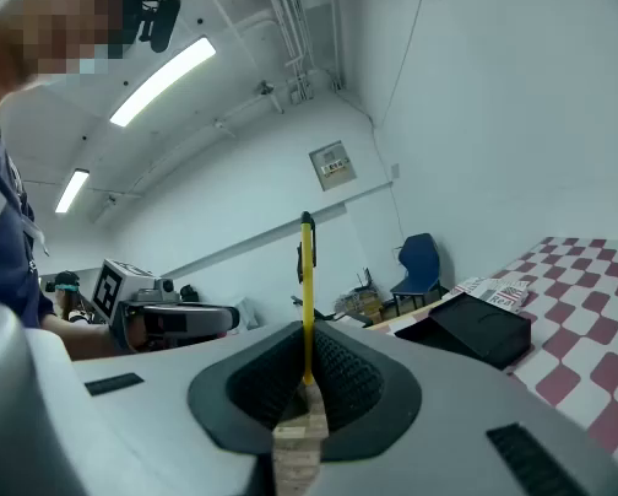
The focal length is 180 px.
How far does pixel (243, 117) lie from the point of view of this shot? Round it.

Approximately 86 in

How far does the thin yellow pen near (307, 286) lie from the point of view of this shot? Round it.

Approximately 4 in

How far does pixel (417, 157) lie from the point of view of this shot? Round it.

Approximately 57 in

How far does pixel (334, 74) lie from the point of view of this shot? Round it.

Approximately 72 in

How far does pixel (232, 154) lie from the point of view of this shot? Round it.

Approximately 96 in

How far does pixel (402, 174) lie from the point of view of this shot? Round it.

Approximately 75 in

